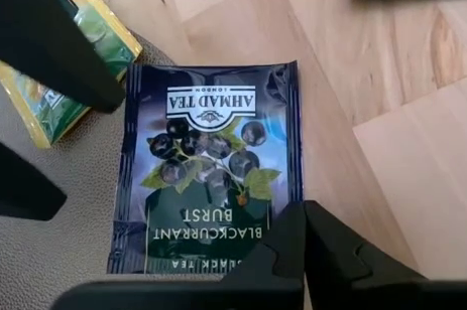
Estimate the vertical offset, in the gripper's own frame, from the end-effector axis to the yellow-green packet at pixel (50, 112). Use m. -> Move the gripper 0.029 metres up.
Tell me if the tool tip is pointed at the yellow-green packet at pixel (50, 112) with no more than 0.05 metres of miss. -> no
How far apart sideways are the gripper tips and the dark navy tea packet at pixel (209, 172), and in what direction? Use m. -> Maybe 0.031 metres left.
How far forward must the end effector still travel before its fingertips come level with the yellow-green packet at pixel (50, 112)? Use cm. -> It's 3.5 centimetres.
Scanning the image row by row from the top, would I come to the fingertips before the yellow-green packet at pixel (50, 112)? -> No.
